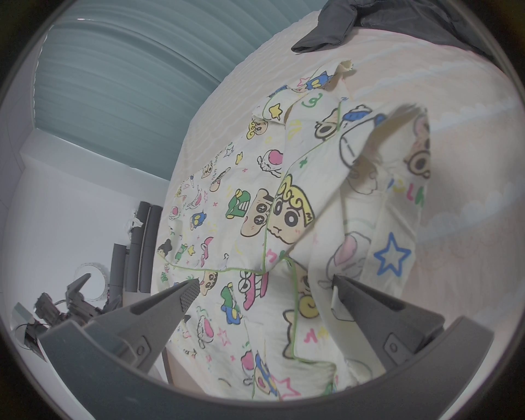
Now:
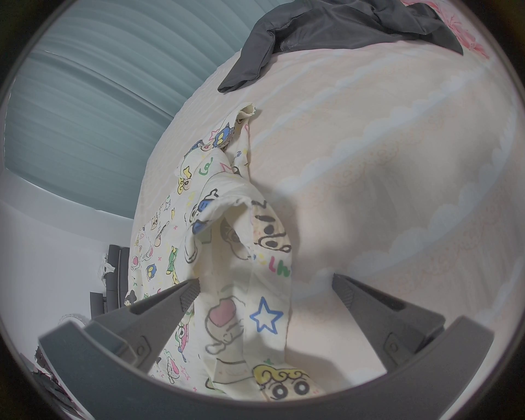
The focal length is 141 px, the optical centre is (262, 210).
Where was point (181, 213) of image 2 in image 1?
[252, 157]
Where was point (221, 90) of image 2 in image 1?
[295, 49]
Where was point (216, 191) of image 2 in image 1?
[364, 106]
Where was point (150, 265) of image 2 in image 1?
[197, 213]
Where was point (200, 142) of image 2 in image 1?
[287, 86]
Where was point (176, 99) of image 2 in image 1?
[224, 64]
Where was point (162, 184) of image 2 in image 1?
[216, 136]
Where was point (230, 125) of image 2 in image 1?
[329, 73]
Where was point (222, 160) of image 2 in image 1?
[336, 98]
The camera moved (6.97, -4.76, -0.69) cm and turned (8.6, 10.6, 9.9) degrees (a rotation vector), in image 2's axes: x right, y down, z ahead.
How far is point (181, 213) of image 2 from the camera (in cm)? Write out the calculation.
Match in image 1: (252, 157)
Lens distortion: too large to triangulate
Estimated depth ≈ 21.4 cm
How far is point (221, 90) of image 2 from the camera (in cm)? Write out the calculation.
Match in image 1: (295, 49)
Lens distortion: too large to triangulate
Estimated depth ≈ 27.0 cm
